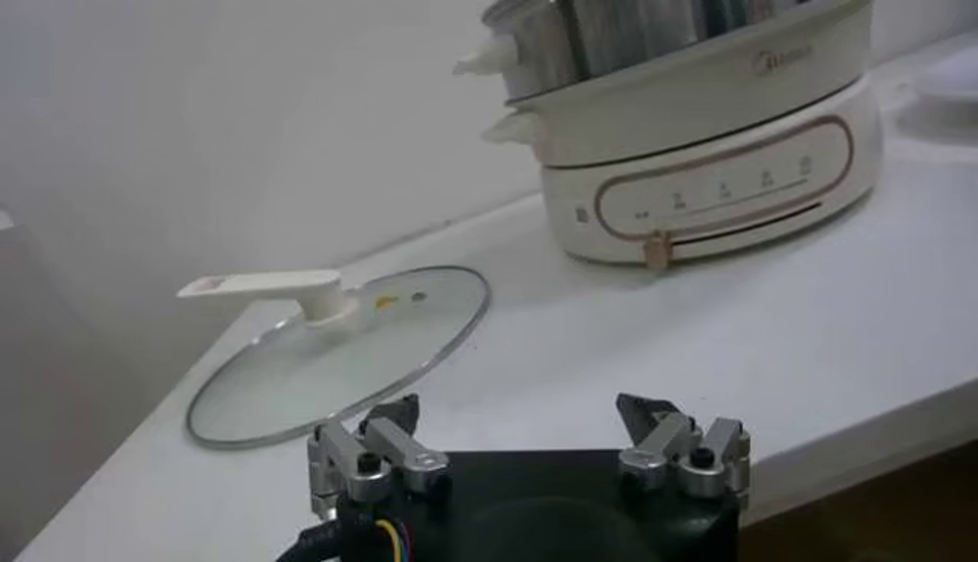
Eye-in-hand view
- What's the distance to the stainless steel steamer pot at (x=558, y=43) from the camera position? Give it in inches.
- The range from the camera to the stainless steel steamer pot at (x=558, y=43) is 13.5 inches.
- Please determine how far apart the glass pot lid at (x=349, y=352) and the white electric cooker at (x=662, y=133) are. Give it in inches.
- A string stretched from the glass pot lid at (x=349, y=352) to the white electric cooker at (x=662, y=133) would measure 12.0 inches.
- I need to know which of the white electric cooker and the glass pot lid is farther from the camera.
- When the white electric cooker and the glass pot lid are compared by camera distance, the farther is the glass pot lid.
